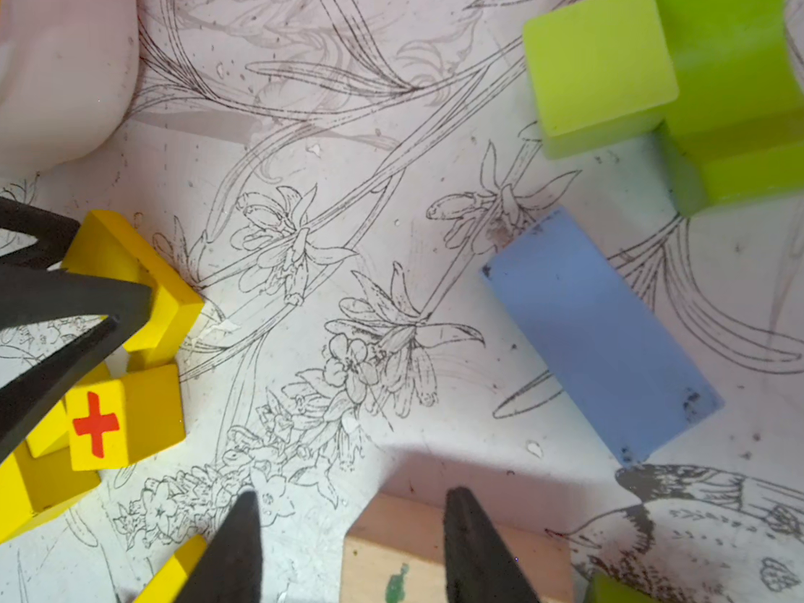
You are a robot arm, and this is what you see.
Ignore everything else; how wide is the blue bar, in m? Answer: 0.029
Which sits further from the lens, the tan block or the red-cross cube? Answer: red-cross cube
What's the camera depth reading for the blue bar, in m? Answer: 0.129
